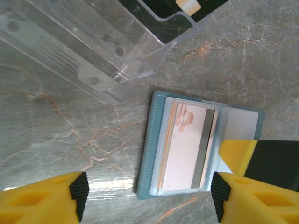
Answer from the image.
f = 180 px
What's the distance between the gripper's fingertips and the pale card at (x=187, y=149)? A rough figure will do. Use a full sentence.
The gap between the jaw tips and the pale card at (x=187, y=149) is about 10 centimeters.
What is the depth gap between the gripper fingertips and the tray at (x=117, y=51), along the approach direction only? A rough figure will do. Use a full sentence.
The forward offset of the tray at (x=117, y=51) from the gripper's fingertips along the tool axis is 9 centimeters.
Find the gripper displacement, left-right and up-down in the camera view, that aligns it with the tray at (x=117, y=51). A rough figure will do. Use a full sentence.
In the plane at right angles to the fingers, the tool must move to align with the tray at (x=117, y=51) by 3 centimeters to the left and 5 centimeters up.
